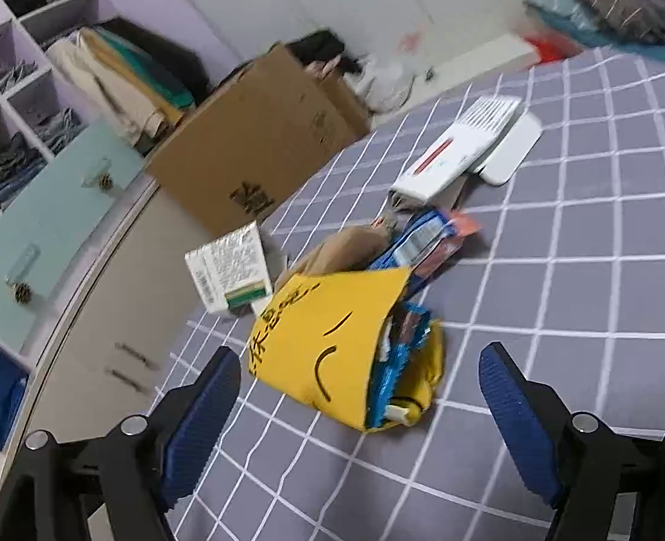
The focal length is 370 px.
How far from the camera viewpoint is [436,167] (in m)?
0.21

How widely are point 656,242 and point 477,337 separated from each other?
0.10 meters

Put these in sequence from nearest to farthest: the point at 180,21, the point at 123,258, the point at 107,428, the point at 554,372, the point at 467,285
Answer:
1. the point at 554,372
2. the point at 467,285
3. the point at 107,428
4. the point at 123,258
5. the point at 180,21

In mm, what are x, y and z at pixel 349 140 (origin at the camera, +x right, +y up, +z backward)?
(48, 397, -1096)

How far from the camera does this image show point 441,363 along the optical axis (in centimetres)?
16.4

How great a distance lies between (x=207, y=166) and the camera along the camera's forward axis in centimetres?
93.4

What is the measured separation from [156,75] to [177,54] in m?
0.21

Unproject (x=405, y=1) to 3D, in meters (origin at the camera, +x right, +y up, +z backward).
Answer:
(0.260, 1.009, -1.116)

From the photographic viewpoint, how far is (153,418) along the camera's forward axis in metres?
0.08

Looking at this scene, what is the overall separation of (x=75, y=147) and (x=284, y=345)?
3.611 ft

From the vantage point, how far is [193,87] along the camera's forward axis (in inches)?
43.90

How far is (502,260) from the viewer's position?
0.18m

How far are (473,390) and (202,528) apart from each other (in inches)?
7.27

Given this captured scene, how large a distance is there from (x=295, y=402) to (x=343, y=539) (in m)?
0.09

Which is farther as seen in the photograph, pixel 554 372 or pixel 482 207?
pixel 482 207

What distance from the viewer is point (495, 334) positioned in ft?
0.51

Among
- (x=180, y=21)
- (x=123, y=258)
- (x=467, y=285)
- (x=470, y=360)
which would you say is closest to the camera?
(x=470, y=360)

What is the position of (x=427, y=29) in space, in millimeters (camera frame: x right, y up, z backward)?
(352, 925, -1186)

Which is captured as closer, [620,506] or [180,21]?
[620,506]

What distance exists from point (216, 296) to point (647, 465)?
29.6cm

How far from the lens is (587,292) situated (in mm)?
135

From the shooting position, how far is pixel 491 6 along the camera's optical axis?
105.9 cm

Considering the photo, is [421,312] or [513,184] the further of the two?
[513,184]
